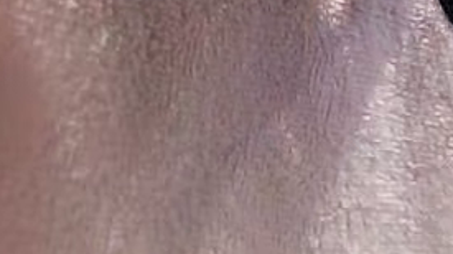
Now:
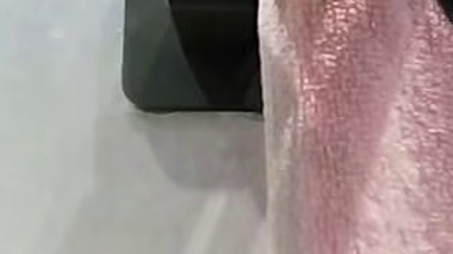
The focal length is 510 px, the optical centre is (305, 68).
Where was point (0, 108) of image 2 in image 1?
out of view
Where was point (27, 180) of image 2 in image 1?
out of view
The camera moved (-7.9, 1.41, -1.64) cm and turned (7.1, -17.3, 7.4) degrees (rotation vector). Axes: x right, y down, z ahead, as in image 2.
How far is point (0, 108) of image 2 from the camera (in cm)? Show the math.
In image 1: out of view, so can't triangulate
Depth ≈ 19.8 cm
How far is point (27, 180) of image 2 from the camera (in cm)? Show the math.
In image 1: out of view, so can't triangulate
Depth ≈ 19.4 cm
